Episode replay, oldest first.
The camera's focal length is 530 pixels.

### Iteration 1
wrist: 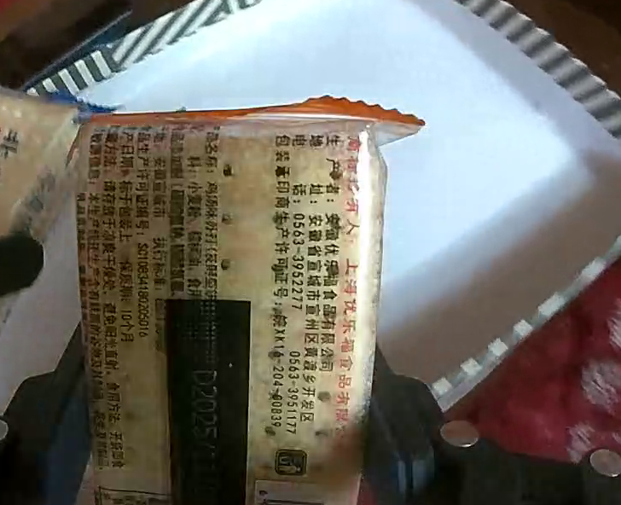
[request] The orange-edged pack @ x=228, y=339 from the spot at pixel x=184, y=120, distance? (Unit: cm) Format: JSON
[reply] {"estimate_cm": 4.0}
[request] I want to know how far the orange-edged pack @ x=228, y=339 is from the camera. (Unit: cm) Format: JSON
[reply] {"estimate_cm": 9.1}
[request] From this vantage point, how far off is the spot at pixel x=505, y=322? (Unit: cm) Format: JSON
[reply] {"estimate_cm": 19.6}

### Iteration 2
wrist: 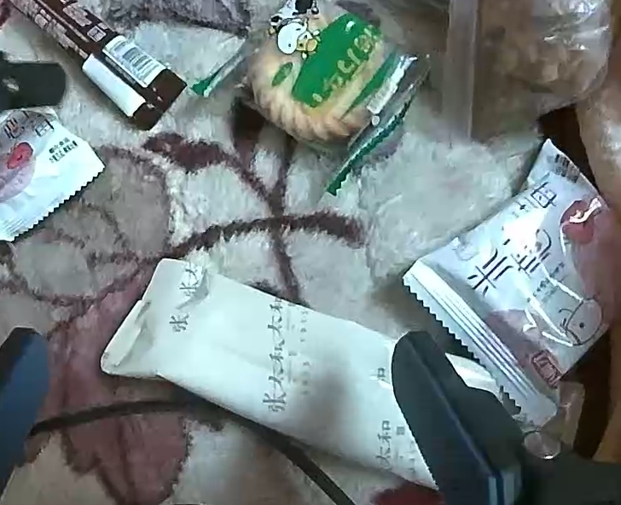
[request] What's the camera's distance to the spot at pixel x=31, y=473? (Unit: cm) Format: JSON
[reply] {"estimate_cm": 17.1}
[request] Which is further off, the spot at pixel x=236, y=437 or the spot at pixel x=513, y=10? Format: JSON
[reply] {"estimate": "spot at pixel x=236, y=437"}
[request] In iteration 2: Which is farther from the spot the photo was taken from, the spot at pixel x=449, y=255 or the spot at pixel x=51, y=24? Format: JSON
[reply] {"estimate": "spot at pixel x=51, y=24"}

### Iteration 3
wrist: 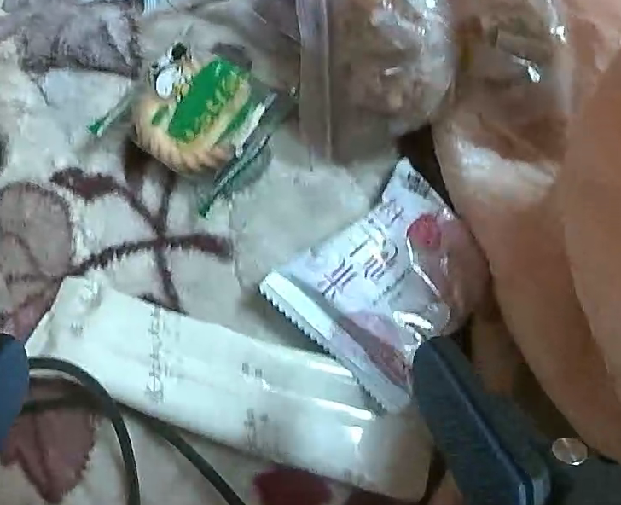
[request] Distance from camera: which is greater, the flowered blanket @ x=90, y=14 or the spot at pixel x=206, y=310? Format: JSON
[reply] {"estimate": "flowered blanket @ x=90, y=14"}
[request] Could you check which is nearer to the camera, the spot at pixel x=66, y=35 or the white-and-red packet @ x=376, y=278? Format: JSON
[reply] {"estimate": "white-and-red packet @ x=376, y=278"}
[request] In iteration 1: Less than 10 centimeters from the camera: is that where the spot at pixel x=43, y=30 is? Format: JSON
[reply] {"estimate": false}
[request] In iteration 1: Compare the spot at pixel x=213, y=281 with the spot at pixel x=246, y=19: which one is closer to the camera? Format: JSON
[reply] {"estimate": "spot at pixel x=213, y=281"}
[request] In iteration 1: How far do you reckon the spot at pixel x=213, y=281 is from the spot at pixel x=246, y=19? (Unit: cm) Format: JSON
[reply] {"estimate_cm": 22.9}
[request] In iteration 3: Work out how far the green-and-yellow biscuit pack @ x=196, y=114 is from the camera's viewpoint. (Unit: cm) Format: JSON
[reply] {"estimate_cm": 19.6}
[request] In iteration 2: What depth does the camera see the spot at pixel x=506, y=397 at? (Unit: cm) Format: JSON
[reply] {"estimate_cm": 15.3}
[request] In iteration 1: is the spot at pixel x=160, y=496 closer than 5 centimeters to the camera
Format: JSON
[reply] {"estimate": false}
